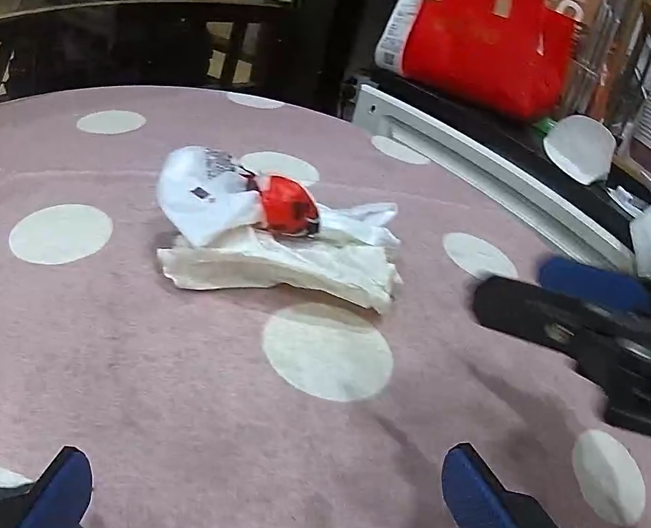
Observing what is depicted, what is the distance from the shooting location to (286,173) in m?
0.384

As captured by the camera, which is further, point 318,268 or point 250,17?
point 250,17

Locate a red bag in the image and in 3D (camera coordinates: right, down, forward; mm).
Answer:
(483, 47), at (246, -335, 599)

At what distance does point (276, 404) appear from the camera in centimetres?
19.6

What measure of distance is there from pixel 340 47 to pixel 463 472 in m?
1.244

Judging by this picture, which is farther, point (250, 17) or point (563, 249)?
point (250, 17)

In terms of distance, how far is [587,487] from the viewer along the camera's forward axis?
0.658 ft

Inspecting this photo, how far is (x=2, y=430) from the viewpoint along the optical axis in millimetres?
142

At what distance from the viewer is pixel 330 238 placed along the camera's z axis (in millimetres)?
257

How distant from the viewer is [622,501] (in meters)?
0.198

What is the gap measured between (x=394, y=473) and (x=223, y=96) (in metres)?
0.482

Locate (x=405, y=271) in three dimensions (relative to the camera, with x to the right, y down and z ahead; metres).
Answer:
(0.056, 0.005, 0.310)

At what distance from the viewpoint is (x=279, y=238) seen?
0.238m

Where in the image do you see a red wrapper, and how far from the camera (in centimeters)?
(285,206), 23.9 centimeters

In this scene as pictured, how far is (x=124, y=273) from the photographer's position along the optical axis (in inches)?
9.33

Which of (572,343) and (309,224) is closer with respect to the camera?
(572,343)

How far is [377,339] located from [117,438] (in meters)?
0.148

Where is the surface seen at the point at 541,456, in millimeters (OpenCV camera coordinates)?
(124, 100, 212)

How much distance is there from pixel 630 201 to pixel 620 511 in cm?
50.5

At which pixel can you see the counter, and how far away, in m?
(195, 411), 0.181 m
